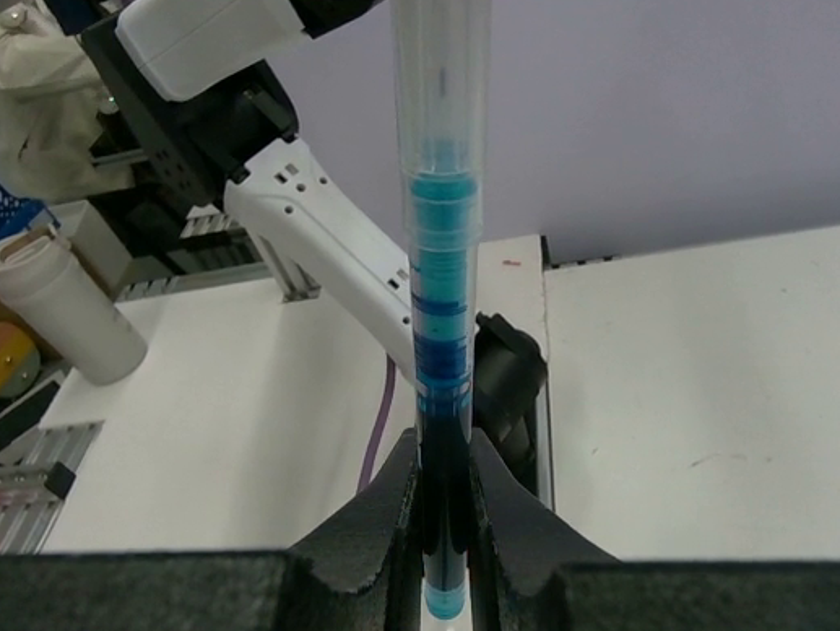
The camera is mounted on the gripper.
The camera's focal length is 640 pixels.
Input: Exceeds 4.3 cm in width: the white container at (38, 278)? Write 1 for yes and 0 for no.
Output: 1
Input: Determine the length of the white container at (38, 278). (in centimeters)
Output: 19.4 cm.
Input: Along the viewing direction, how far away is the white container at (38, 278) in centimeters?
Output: 65.2 cm.
